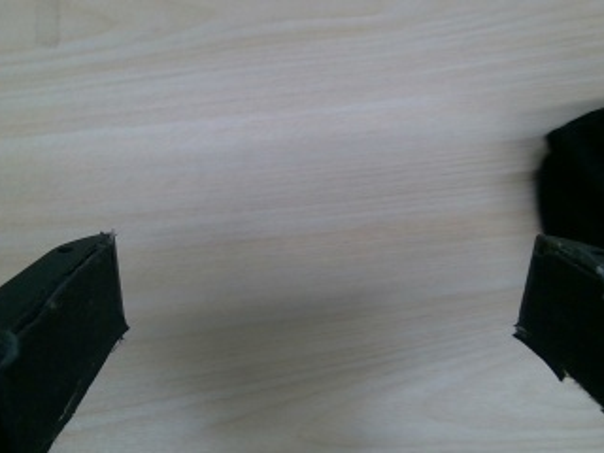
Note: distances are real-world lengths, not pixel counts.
dist the point at (x=599, y=133) to the point at (x=321, y=180): 11.2 cm
the point at (x=321, y=180) z distance from camera: 16.2 cm
the point at (x=319, y=327) range from camera: 14.9 cm
camera range to the point at (x=552, y=429): 14.8 cm
the point at (x=582, y=433) / the point at (x=319, y=327) distance: 10.0 cm
the point at (x=599, y=133) camera depth: 16.7 cm
the point at (x=418, y=185) to the point at (x=535, y=361) dist: 7.7 cm
sensor-to-point at (x=582, y=433) distance: 14.8 cm
